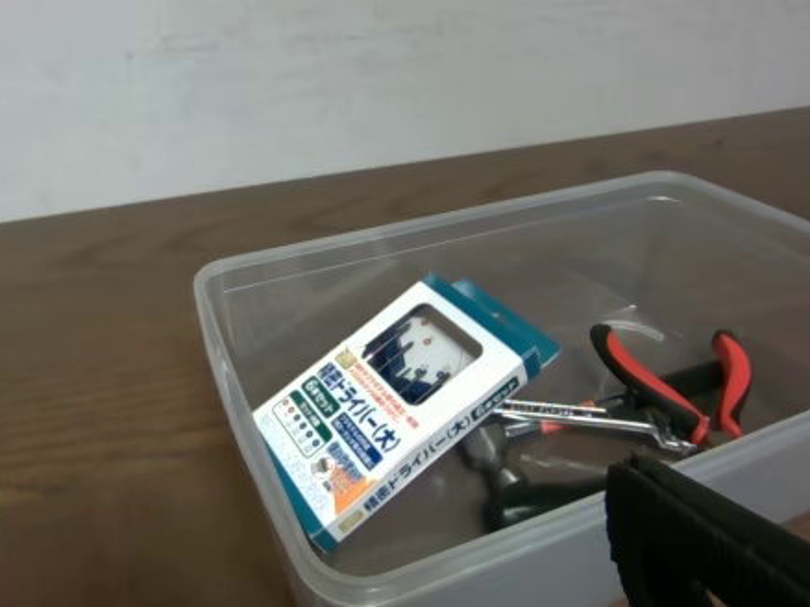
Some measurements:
In this wrist-cam shot, is the red-handled pliers on the left or the right side of the fingers?
Answer:
right
What is the Euclidean distance from the gripper fingertips to the container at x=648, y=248 in centimetres?
Answer:
37.2
Estimate how much forward motion is left before the fingertips draw level with the red-handled pliers. Use centimetres.
Answer:
18.2
